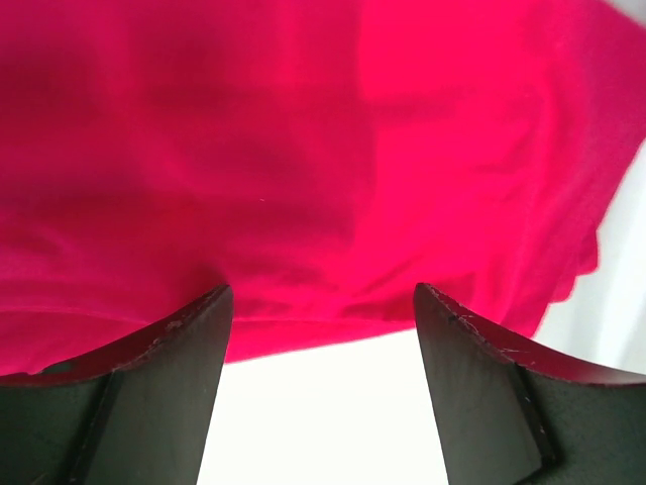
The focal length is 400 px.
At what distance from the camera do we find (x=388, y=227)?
17.3 centimetres

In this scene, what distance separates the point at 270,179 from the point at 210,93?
0.04 m

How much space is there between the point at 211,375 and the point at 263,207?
0.200 feet

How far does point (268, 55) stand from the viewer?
0.12 metres

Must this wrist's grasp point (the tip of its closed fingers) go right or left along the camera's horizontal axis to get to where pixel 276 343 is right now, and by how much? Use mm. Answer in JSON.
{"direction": "left", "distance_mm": 21}

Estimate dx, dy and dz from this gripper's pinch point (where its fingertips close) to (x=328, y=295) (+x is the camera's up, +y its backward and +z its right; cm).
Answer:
(-0.5, -3.0, 0.3)

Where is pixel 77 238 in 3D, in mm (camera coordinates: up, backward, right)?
(2, -128, -82)

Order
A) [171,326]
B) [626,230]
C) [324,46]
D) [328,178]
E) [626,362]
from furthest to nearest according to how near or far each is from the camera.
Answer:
[626,362]
[626,230]
[328,178]
[324,46]
[171,326]

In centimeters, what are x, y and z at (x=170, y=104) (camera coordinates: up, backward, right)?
(4.4, -12.1, -4.8)

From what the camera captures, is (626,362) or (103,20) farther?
(626,362)

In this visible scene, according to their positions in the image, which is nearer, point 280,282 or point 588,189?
point 280,282

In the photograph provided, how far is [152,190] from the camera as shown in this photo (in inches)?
5.13

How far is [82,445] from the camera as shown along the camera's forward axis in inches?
2.41

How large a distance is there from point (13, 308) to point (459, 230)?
7.21 inches

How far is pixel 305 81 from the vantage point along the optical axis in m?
0.13

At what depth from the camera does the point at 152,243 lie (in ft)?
0.45

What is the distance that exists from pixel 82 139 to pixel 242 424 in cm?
15.7

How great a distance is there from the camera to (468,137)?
0.17 metres

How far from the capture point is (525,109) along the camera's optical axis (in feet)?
0.57

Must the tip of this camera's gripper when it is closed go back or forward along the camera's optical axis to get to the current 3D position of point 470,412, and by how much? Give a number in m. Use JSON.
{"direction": "back", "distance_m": 0.056}

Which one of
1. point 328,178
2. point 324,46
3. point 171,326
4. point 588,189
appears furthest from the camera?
point 588,189

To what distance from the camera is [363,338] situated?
0.701ft

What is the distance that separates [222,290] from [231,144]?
0.05 m

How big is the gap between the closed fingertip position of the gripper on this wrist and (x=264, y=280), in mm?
26

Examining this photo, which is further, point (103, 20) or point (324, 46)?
point (324, 46)

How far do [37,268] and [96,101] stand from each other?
0.191ft

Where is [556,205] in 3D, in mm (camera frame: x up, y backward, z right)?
(22, -214, 126)
